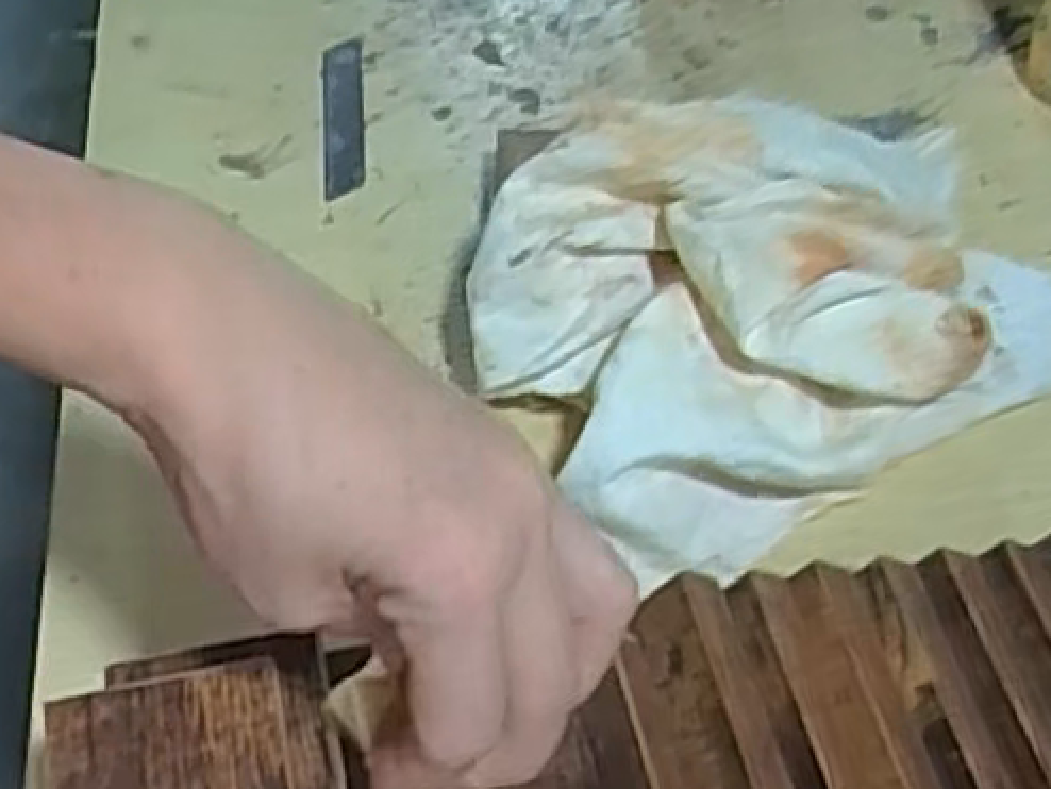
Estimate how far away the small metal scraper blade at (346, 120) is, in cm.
61.8
